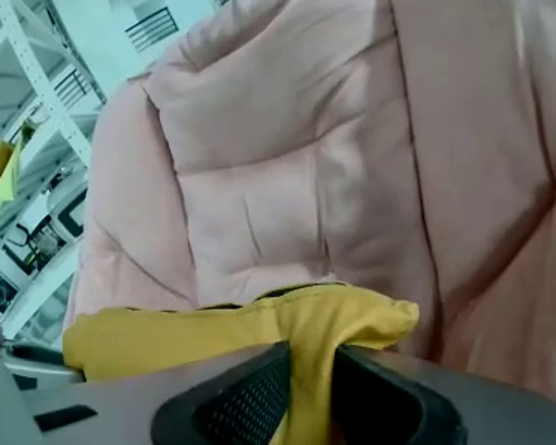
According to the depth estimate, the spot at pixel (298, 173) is 264mm from the camera.
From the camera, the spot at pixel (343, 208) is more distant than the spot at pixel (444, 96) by 94mm.
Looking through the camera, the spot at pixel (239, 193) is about 305mm away.
